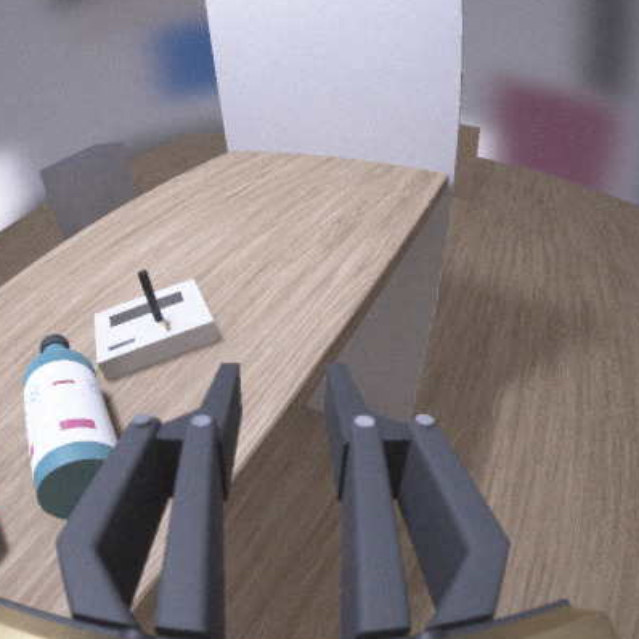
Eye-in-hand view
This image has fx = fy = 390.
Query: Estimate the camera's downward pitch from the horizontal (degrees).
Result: 39 degrees
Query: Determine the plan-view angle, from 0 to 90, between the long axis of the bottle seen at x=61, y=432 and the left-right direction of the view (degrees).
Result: 54 degrees
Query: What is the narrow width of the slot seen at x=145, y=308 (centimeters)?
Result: 2 centimetres
